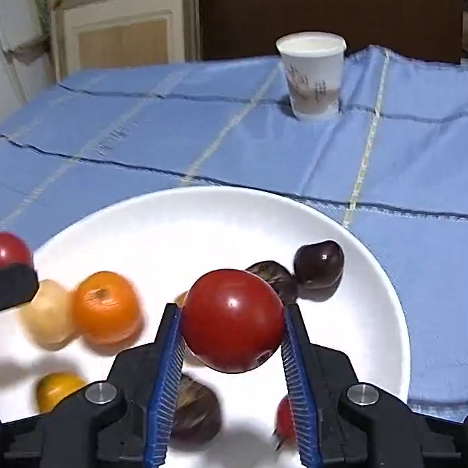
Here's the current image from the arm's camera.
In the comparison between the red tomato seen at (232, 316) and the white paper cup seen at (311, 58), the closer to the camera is the red tomato.
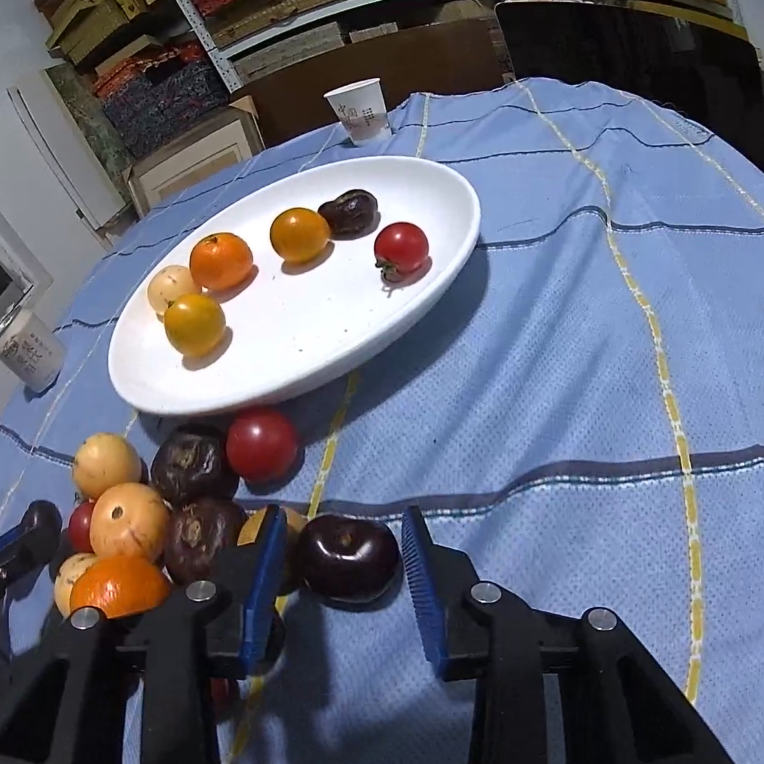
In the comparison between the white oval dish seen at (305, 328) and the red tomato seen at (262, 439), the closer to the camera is the red tomato.
